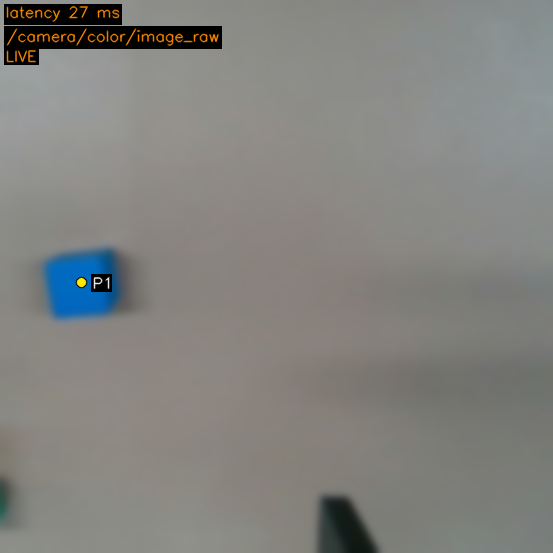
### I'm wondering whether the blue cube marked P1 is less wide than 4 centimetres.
No.

